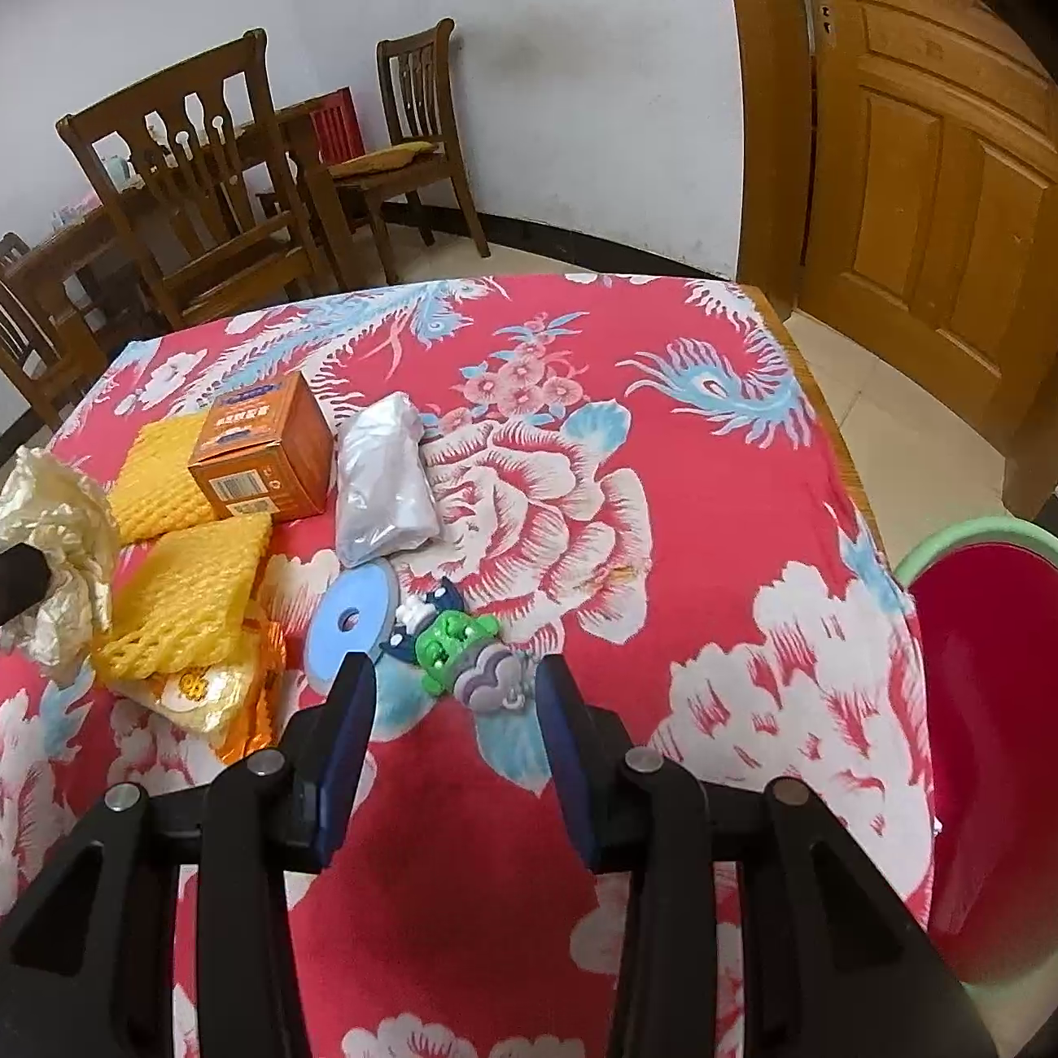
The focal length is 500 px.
Operator: Quick check: width of the white plastic bag at pixel 382,494?
Robot: ~3.1 centimetres
Operator: depth of the orange box at pixel 260,453
Robot: ~17.5 centimetres
